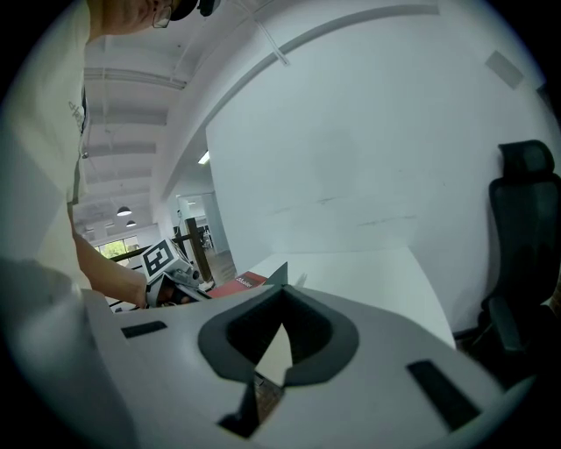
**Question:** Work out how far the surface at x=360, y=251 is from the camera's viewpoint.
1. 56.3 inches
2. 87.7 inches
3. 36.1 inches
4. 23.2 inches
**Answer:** 4.

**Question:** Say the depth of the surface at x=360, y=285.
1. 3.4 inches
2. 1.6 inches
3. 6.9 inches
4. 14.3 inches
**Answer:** 4.

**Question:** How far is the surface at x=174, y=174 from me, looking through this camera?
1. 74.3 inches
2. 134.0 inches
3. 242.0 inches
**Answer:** 1.

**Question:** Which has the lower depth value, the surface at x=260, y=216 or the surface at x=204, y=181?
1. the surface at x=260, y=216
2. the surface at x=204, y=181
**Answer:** 1.

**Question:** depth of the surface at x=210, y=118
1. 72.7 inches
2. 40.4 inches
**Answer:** 2.

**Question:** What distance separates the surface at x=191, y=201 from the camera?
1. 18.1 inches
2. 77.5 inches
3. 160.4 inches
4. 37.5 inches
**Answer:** 3.

